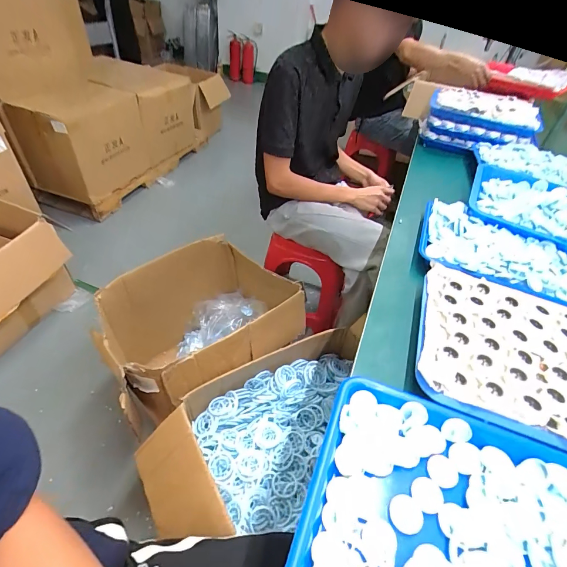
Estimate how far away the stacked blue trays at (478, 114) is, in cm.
102.9
